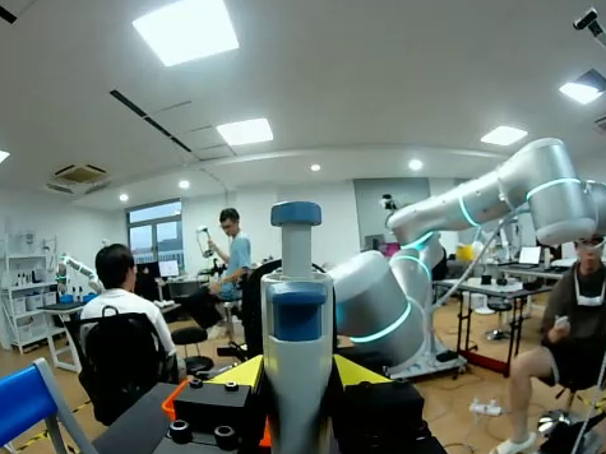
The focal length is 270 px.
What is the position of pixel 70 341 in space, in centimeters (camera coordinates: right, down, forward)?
(-248.1, 113.0, 188.8)

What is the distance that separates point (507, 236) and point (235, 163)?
4.856 meters

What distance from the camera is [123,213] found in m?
5.656

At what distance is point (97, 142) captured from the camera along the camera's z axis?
239.6 centimetres

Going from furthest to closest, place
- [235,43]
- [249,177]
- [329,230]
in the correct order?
[329,230] → [249,177] → [235,43]

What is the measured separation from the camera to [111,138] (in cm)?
244.3

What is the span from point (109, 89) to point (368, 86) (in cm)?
235.6

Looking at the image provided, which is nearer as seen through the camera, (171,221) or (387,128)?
(387,128)

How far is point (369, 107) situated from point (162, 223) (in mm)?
4877

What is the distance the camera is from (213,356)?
2.776m

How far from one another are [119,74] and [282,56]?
1.307 m

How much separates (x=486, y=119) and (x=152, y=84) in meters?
3.761

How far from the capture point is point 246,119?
284.5 centimetres

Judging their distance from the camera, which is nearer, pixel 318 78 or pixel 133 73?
pixel 133 73

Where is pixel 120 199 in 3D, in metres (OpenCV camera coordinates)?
(-3.718, -0.665, 4.640)

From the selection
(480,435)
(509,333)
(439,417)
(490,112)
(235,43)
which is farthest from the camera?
(490,112)

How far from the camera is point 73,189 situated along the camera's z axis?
3.428 metres

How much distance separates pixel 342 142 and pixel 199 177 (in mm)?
2424

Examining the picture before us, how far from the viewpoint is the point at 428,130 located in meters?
3.323

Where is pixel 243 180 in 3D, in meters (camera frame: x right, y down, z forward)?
(-1.105, -0.879, 4.918)

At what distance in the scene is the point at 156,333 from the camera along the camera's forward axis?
3.384 feet

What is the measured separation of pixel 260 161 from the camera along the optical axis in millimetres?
4029

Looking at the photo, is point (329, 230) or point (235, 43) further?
point (329, 230)
